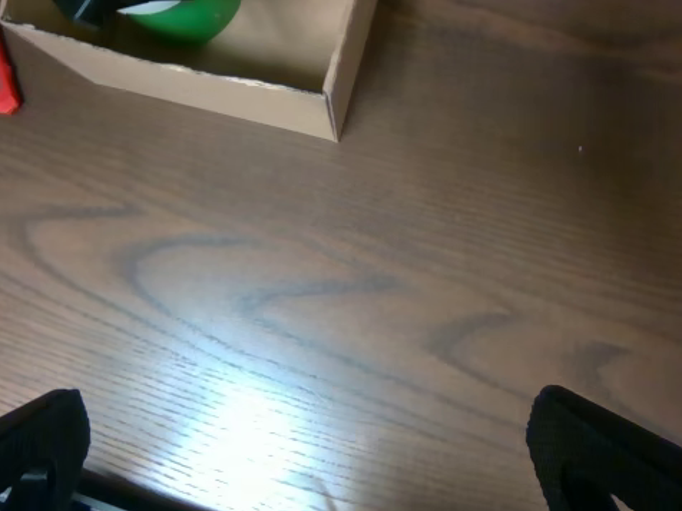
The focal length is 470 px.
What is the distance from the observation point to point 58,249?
33.5cm

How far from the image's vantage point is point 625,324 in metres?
0.322

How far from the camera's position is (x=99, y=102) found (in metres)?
0.334

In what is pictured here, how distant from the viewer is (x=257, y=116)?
0.312 meters

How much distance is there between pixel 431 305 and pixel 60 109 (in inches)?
12.23

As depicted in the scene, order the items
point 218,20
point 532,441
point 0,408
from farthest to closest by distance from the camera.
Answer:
point 0,408
point 218,20
point 532,441

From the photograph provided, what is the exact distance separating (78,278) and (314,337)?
183mm

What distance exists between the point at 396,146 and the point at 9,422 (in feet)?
0.956

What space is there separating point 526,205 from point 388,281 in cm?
10.6

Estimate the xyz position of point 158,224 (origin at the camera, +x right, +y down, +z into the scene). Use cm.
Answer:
(-13.5, -2.3, 33.3)

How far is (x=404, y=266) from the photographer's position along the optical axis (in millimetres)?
327

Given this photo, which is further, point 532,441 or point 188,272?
point 188,272

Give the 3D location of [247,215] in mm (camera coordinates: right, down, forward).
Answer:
(-68, -29, 331)

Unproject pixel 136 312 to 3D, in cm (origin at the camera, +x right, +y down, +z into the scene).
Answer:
(-15.1, 4.2, 33.3)

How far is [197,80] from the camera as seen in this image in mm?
252

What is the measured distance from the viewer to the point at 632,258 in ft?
1.058

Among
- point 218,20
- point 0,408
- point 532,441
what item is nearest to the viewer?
point 532,441

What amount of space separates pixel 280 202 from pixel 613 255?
228 mm

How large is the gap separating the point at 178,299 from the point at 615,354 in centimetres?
30.3

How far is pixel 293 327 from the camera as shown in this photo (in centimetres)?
32.9

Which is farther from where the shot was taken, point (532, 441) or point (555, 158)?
point (555, 158)

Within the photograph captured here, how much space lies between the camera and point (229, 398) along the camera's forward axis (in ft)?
1.084
